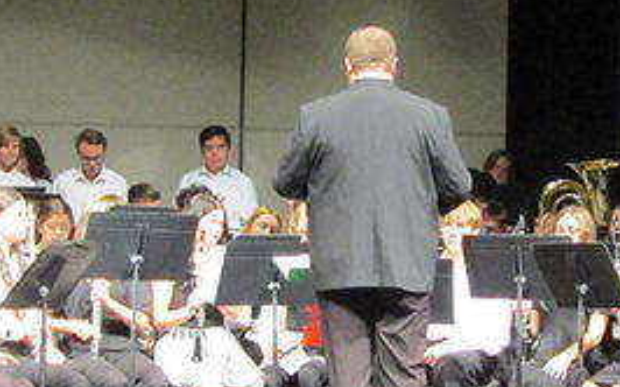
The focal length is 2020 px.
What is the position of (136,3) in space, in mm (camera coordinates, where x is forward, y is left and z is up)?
(13784, 1183, 1296)

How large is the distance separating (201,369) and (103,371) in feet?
2.18

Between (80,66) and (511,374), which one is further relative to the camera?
(80,66)

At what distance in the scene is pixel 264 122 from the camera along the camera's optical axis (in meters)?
13.9

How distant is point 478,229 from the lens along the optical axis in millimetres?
8362

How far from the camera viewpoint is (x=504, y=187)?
11513 mm

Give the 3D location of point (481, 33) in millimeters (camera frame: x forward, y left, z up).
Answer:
(14052, -1198, 1117)

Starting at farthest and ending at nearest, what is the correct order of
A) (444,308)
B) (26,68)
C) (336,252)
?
(26,68), (444,308), (336,252)

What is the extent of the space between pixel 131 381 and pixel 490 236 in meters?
1.38

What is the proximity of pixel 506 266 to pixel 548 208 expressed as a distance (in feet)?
8.84

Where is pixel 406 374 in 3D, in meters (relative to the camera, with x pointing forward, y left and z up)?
(6.59, -0.32, -0.59)

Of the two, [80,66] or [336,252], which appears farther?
[80,66]

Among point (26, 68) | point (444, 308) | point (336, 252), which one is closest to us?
point (336, 252)

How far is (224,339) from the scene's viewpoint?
8.18 meters

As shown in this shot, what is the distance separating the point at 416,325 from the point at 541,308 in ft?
5.61

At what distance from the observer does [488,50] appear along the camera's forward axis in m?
14.1

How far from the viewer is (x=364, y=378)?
21.7 feet

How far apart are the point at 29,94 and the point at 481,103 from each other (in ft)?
10.2

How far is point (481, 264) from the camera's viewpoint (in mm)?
7278

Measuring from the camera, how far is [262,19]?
1393 cm

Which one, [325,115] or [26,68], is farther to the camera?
[26,68]

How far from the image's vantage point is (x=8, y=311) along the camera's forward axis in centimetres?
752

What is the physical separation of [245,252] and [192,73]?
6.54 m
